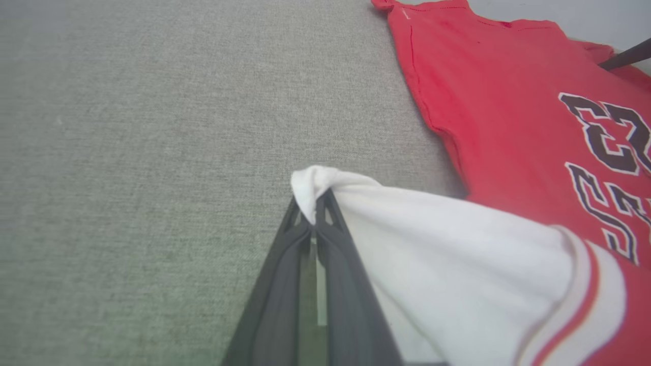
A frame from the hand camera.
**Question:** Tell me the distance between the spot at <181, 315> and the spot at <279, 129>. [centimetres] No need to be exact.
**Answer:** Around 10 centimetres.

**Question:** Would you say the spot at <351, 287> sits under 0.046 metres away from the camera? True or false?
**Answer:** False.

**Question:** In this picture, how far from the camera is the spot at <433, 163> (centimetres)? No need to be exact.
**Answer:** I'd estimate 15 centimetres.

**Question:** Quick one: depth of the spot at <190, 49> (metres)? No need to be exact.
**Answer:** About 0.18 metres.

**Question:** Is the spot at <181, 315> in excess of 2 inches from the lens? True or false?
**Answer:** True.

